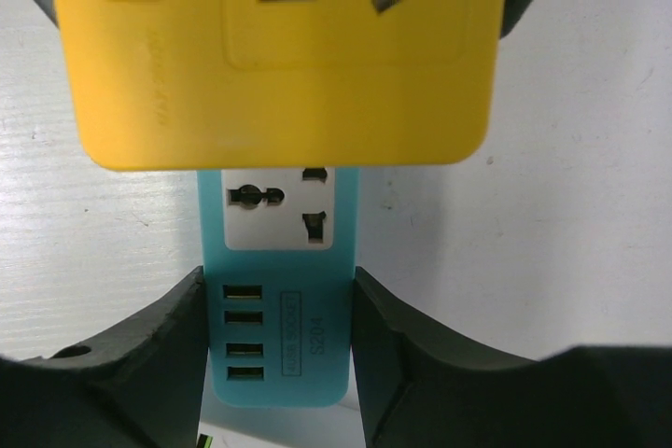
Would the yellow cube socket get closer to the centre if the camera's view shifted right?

no

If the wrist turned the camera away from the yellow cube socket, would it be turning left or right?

right

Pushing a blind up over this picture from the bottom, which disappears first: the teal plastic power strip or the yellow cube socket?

the teal plastic power strip

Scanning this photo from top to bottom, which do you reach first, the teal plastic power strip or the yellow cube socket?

the yellow cube socket

